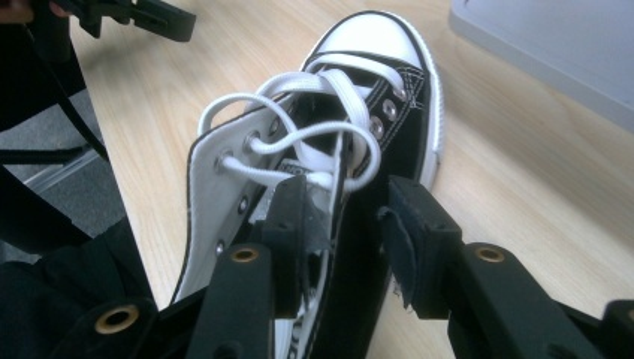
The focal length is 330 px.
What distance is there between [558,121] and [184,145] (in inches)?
9.43

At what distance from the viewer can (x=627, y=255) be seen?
0.146 m

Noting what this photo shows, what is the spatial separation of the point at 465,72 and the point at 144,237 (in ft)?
0.770

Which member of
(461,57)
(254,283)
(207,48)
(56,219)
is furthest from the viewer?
(56,219)

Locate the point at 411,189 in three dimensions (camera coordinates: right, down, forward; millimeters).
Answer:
(27, 3, 93)

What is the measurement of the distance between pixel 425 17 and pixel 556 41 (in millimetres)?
90

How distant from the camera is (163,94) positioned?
10.61 inches

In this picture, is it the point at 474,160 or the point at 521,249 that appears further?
the point at 474,160

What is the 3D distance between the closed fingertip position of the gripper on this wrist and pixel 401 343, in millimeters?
82

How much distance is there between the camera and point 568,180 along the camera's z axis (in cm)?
16.7

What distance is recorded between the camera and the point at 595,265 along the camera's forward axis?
0.146m

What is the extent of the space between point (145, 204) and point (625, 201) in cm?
27.2

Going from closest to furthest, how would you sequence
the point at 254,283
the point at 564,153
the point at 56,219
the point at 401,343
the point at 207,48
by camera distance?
1. the point at 254,283
2. the point at 401,343
3. the point at 564,153
4. the point at 207,48
5. the point at 56,219

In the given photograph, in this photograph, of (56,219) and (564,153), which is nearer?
(564,153)

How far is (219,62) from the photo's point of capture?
0.907ft

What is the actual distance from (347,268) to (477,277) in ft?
0.185

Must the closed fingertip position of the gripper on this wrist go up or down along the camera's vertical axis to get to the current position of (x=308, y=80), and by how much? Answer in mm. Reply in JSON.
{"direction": "up", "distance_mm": 47}

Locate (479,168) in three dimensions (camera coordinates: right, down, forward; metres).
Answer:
(0.091, -0.006, 0.181)

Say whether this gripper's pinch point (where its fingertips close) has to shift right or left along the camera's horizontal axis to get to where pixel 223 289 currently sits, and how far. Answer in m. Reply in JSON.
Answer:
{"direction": "left", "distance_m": 0.026}

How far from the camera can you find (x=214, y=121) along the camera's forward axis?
24.1 centimetres

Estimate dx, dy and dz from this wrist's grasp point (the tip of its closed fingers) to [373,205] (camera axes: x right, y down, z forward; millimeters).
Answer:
(13, 4, 13)

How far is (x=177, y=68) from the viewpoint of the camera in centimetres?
28.4

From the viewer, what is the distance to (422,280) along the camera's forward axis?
0.076m

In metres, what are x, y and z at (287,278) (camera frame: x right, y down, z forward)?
(-0.006, 0.023, 0.074)

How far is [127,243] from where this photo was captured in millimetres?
298

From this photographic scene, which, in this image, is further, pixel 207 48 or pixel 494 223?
pixel 207 48

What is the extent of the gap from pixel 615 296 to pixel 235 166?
6.62 inches
